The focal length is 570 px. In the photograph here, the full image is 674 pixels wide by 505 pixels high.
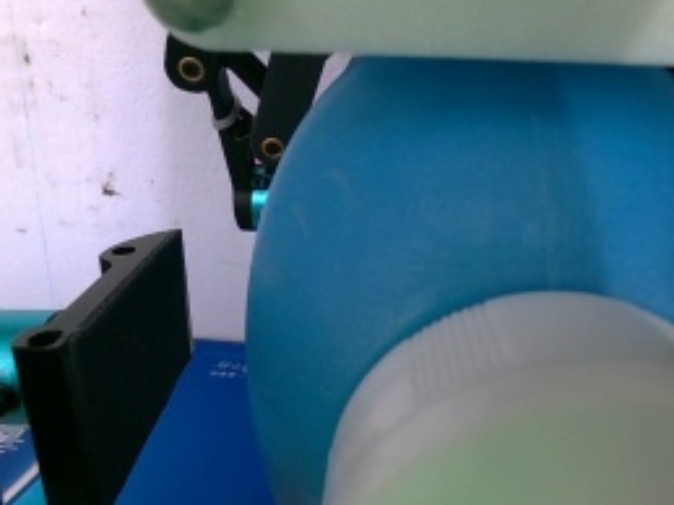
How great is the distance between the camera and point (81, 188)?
0.305 m

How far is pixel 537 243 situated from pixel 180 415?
0.234 meters

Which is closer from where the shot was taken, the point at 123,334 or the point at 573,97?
the point at 573,97

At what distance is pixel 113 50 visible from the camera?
28.2 cm

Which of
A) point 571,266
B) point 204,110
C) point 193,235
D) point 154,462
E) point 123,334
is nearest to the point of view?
point 571,266

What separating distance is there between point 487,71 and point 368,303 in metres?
0.032

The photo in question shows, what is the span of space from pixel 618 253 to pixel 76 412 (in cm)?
7.4

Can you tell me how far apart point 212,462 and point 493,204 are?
207 millimetres

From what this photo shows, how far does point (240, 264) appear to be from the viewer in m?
0.315

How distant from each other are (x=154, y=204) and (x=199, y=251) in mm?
34

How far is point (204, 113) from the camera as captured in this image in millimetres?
290

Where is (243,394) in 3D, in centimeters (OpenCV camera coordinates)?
(-4.6, 7.0, 28.2)

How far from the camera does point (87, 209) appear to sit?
0.309 metres

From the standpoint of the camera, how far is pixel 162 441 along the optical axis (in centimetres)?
24.8

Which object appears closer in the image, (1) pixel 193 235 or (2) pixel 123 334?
(2) pixel 123 334

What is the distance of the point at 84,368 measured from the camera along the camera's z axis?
78 millimetres

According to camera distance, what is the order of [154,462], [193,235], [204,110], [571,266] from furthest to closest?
[193,235] > [204,110] > [154,462] > [571,266]

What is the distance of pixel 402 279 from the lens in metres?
0.068

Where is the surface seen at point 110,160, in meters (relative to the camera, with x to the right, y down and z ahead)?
(-0.119, -0.049, 0.300)

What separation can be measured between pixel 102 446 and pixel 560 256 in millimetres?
69

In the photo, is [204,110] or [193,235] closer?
[204,110]

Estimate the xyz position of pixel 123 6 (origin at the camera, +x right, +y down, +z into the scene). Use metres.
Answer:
(-0.104, -0.120, 0.275)

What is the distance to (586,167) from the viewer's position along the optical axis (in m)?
0.067
